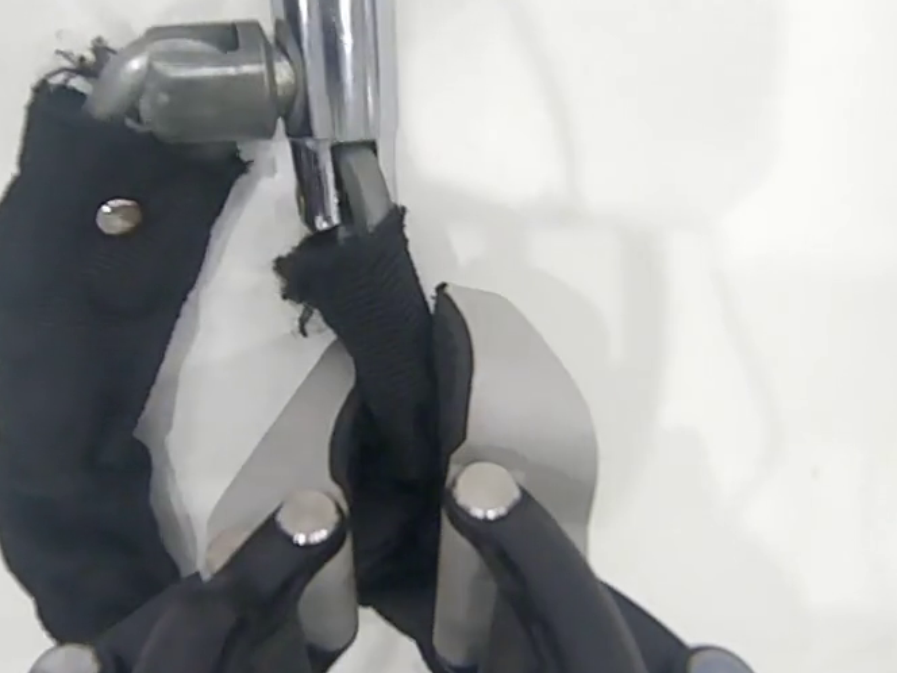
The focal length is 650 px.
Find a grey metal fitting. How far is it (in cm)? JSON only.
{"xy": [203, 77], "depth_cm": 8.8}
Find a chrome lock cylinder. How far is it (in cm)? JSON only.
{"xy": [331, 3], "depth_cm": 8.6}
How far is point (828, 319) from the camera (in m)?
0.126
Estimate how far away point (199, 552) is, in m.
0.163
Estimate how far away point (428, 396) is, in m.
0.115
